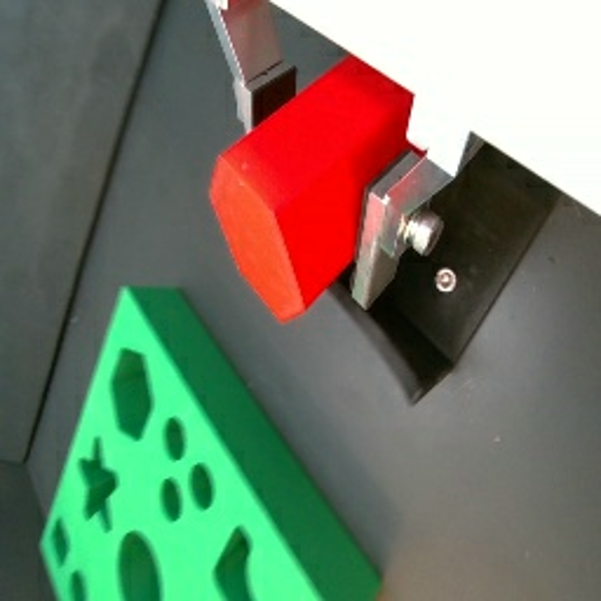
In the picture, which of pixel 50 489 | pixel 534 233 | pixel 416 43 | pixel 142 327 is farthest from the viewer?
pixel 50 489

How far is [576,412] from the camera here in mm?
169

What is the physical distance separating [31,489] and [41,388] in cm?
10.5

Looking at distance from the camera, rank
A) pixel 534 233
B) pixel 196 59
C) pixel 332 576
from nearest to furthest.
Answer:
1. pixel 534 233
2. pixel 332 576
3. pixel 196 59

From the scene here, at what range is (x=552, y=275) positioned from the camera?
0.174 metres

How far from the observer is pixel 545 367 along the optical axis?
176 mm

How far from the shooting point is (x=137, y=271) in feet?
1.140

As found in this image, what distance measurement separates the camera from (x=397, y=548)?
21.4cm

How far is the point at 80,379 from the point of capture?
0.402 meters

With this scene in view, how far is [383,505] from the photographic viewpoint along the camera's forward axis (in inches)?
8.61

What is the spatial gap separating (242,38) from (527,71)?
0.335ft

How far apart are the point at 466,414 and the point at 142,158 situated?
31.5 centimetres

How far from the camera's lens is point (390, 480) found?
217 millimetres

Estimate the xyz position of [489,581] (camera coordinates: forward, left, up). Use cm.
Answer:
(18.8, -10.1, -10.8)

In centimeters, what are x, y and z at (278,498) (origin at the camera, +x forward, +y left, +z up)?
(21.7, 0.9, -8.7)

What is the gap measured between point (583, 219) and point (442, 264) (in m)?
0.062

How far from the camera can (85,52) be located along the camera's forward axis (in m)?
0.324

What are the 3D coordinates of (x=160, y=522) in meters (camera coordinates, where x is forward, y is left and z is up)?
(0.252, 0.091, -0.113)

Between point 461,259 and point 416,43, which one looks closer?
point 416,43

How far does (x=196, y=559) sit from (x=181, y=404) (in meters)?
0.074

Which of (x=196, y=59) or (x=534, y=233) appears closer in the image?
(x=534, y=233)

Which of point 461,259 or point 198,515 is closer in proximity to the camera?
point 461,259

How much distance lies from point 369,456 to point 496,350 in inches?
3.37
